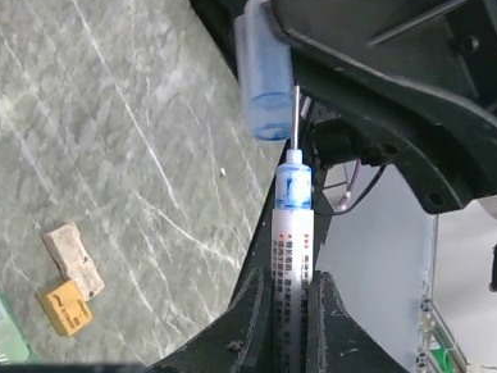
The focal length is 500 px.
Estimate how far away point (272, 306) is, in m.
0.110
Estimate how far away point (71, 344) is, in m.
0.348
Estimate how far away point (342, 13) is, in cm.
15.2
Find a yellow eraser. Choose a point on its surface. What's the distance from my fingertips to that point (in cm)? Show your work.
Where the fingertips would meet: at (298, 282), depth ≈ 14.9 cm
Yellow eraser: at (65, 308), depth ≈ 33.4 cm
Ahead = object depth − fingertip depth = 33.4 − 14.9 = 18.5 cm
Right of the fingertips ≈ -16.4 cm
Down from the fingertips ≈ 4.0 cm
Distance = √(ahead² + right² + down²) = √(18.5² + (-16.4)² + 4.0²) = 25.0 cm
